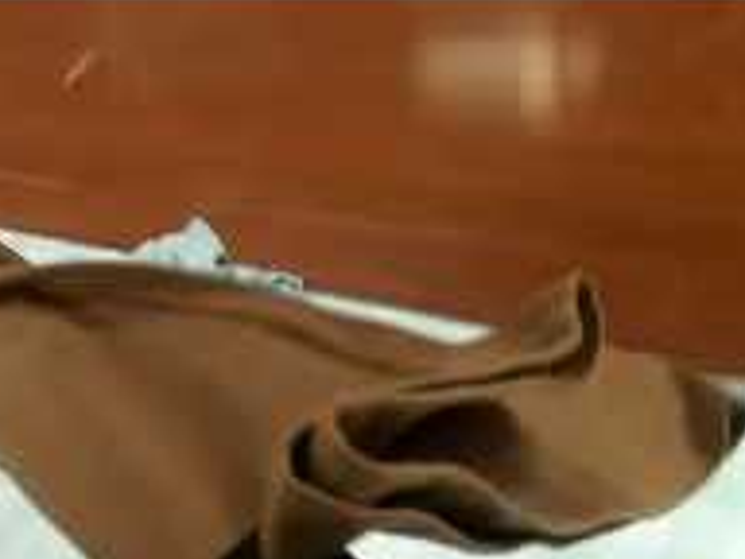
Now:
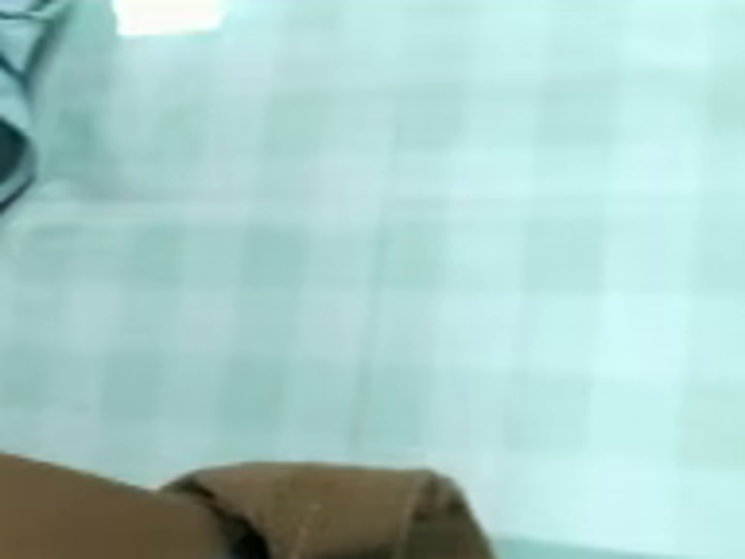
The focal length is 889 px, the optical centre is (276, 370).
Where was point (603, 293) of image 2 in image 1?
out of view
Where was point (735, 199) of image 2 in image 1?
out of view
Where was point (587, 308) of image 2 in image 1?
out of view
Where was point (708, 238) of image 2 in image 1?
out of view
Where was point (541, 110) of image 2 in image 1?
out of view
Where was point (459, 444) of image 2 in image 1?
out of view
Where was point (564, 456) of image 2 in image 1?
out of view
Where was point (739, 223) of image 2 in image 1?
out of view
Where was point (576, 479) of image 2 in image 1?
out of view
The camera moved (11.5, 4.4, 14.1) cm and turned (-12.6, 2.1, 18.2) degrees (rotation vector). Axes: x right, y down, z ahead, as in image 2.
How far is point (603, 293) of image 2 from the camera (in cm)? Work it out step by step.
Same point in image 1: out of view, so can't triangulate
Depth: about 41.5 cm
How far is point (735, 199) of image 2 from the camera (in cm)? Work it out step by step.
Same point in image 1: out of view, so can't triangulate
Depth: about 40.3 cm
